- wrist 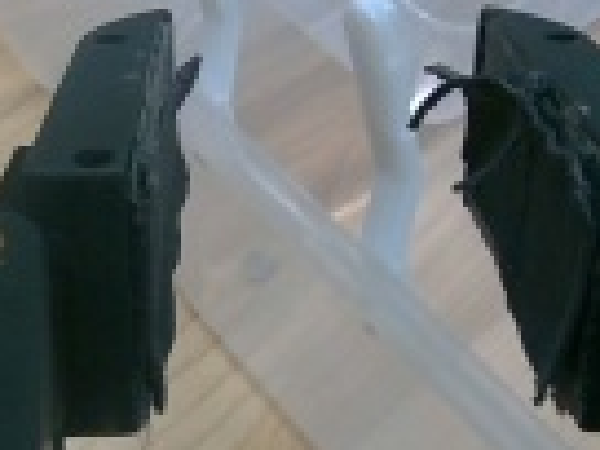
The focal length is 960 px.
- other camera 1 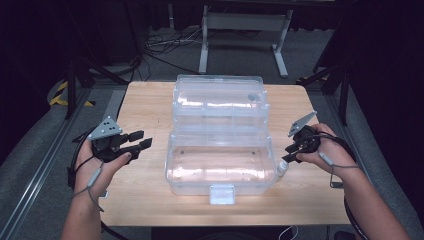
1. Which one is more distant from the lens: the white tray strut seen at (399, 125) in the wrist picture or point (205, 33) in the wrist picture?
Point (205, 33) in the wrist picture.
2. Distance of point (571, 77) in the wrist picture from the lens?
Roughly 96 mm.
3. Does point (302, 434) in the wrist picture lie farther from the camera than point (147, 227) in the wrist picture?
Yes.
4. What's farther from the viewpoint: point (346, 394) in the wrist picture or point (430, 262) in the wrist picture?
Point (430, 262) in the wrist picture.
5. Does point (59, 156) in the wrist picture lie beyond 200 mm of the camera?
No.
